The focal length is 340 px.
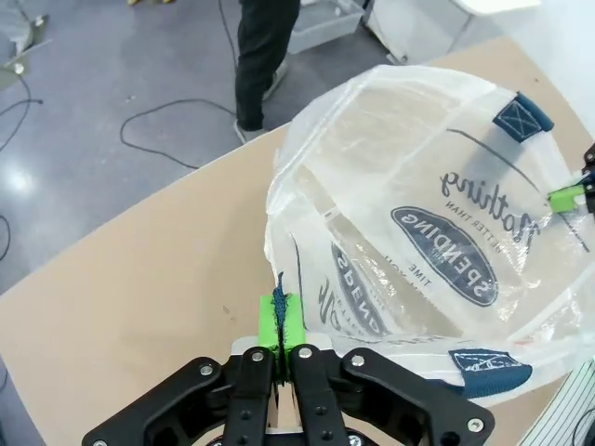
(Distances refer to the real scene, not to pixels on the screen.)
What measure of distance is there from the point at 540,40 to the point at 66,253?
64.75 inches

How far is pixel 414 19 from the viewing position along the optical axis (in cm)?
152.0

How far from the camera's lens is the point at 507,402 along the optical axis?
37.1 centimetres

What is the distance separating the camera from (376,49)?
71.82 inches

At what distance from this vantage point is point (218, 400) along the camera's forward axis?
93 mm

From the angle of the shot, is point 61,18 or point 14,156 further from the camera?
point 61,18

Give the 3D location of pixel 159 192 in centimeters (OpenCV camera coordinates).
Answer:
(-17.5, -4.4, 40.3)

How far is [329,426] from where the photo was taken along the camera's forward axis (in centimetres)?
7.1

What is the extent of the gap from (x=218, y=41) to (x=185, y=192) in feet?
5.537

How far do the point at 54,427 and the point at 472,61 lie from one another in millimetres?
963

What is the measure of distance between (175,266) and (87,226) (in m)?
1.196

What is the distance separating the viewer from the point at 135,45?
5.398ft

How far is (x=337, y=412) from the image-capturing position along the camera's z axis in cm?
7.6

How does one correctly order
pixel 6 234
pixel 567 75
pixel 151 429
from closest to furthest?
1. pixel 151 429
2. pixel 567 75
3. pixel 6 234

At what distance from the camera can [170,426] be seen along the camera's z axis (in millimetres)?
78

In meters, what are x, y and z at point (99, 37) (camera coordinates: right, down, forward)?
(-1.268, -1.218, 1.648)

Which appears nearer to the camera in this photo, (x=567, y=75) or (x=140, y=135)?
(x=567, y=75)

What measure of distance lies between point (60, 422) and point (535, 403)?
26.31 inches

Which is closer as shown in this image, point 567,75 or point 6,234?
point 567,75

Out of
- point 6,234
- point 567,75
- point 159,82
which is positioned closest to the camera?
point 567,75

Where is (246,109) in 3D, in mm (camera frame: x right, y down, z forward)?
(-212, -501, 1355)

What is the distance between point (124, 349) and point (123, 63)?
183.1 cm

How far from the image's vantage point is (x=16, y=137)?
1372mm
